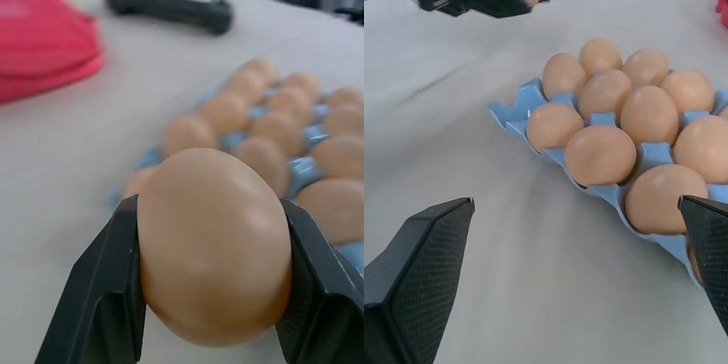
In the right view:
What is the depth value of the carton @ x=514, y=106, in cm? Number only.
24.5

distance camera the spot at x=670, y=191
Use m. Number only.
0.150

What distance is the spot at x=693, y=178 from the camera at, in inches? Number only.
6.1

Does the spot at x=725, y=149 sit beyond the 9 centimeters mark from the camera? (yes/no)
Yes.

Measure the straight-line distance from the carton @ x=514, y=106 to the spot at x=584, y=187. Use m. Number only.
0.103

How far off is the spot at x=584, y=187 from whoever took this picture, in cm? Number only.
18.2

